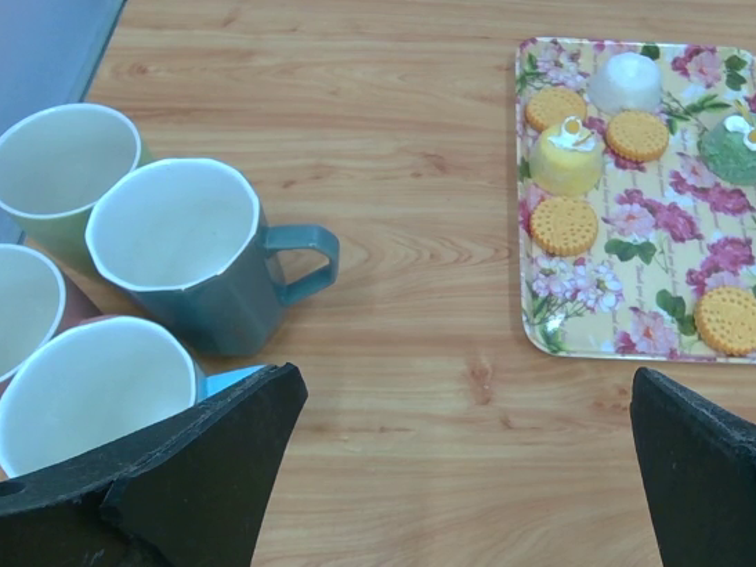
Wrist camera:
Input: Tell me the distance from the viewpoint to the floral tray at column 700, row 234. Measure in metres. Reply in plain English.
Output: The depth is 0.436 metres.
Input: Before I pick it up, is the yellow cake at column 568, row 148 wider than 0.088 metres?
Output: No
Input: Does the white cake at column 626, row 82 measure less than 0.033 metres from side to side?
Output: No
